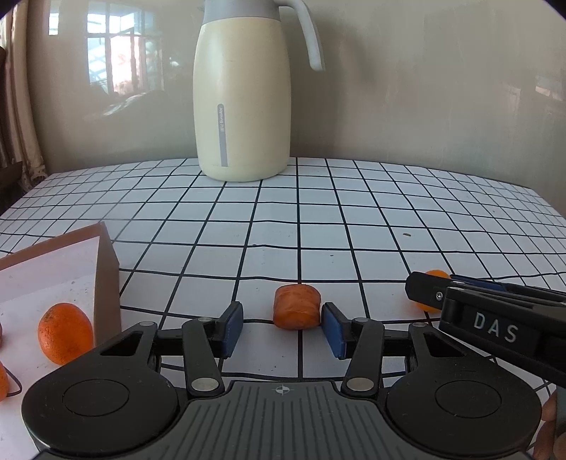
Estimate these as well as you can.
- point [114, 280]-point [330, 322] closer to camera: Point [330, 322].
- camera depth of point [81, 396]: 0.043 meters.
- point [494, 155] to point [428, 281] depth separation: 0.263 meters.
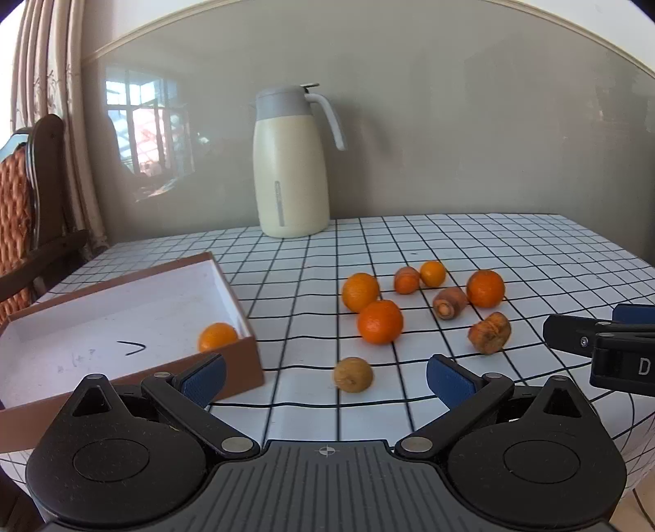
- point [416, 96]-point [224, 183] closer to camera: Point [416, 96].
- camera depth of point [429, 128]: 0.573 meters.
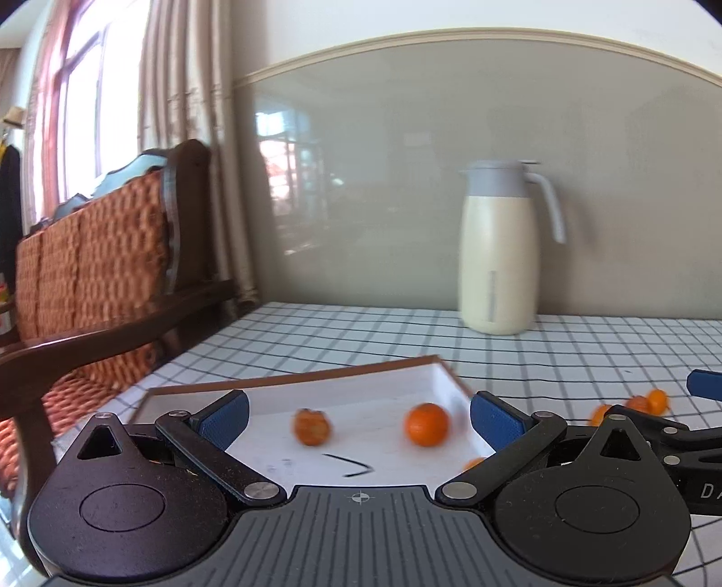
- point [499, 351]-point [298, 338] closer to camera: Point [499, 351].
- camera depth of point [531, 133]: 0.508 meters.
